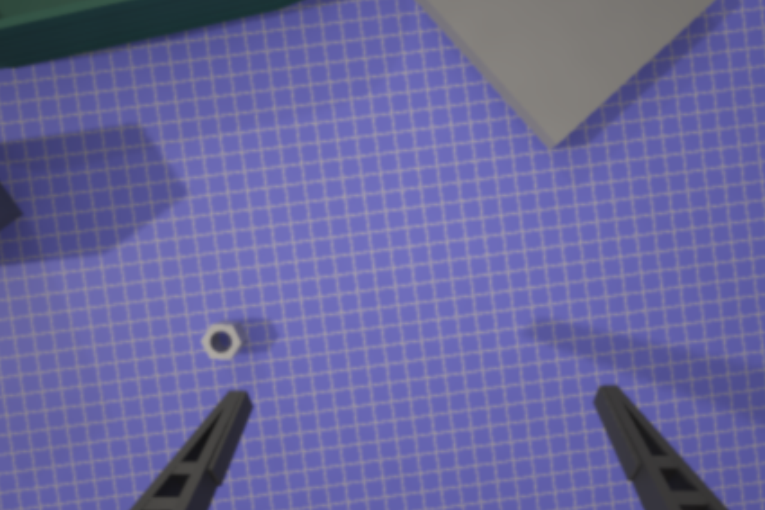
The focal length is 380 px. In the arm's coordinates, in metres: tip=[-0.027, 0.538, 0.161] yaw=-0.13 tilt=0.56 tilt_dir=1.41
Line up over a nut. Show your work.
Nut: at (218, 346)
Where the gripper would land: (419, 343)
Gap right in the image: about -0.096 m
Gap up in the image: about 0.001 m
Image right, in the arm's axes = (cos(yaw), sin(yaw)) = (cos(-0.13), sin(-0.13)) = (0.992, -0.130)
Image up, in the arm's axes = (-sin(yaw), cos(yaw)) = (0.130, 0.992)
Move = gap right * image right + gap up * image up = -0.096 * (0.992, -0.130) + 0.001 * (0.130, 0.992) = (-0.095, 0.013) m
Goal = tip + move = (-0.027, 0.538) + (-0.095, 0.013) = (-0.122, 0.551) m
Length of the move = sqrt((-0.095)^2 + 0.013^2) = 0.096 m
Lined up before the move (within 0.02 m)? 0.096 >= 0.02, so no
